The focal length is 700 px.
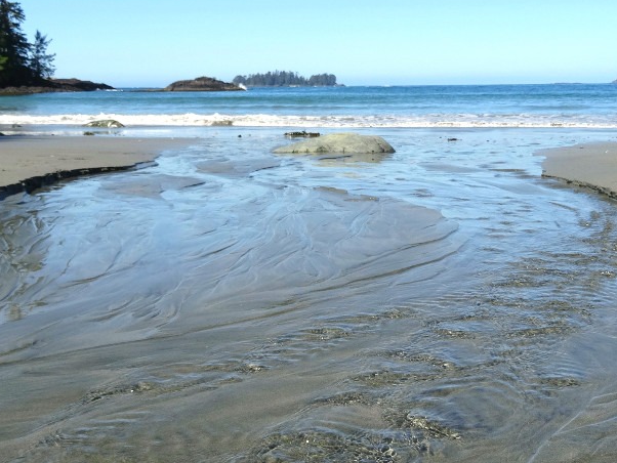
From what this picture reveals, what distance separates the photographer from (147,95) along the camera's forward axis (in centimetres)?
5317

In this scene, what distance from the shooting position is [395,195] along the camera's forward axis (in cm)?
820

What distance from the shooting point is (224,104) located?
39815 millimetres

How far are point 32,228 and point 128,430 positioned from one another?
14.6 feet

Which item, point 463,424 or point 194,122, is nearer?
point 463,424

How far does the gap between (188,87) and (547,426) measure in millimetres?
73791

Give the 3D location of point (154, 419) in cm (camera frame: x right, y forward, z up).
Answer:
(-59, 272, -73)

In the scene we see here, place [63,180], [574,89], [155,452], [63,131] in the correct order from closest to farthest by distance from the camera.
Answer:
1. [155,452]
2. [63,180]
3. [63,131]
4. [574,89]

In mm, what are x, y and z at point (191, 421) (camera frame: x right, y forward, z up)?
(-448, 2693, -730)

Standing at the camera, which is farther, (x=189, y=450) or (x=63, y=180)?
(x=63, y=180)

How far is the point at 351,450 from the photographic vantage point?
2.42m

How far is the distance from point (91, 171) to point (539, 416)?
9.05 meters

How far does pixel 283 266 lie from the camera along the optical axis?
515 cm

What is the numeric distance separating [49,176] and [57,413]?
747cm

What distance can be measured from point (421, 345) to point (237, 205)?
15.1ft

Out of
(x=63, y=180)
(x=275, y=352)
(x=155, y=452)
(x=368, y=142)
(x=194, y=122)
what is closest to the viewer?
(x=155, y=452)

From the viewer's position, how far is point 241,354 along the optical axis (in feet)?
11.2

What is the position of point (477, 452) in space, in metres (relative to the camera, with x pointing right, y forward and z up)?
(0.59, 2.40, -0.78)

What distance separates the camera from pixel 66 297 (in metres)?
4.55

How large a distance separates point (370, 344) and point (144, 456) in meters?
1.37

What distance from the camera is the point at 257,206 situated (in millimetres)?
7654

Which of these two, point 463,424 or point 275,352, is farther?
point 275,352

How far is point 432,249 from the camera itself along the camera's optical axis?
18.0 ft
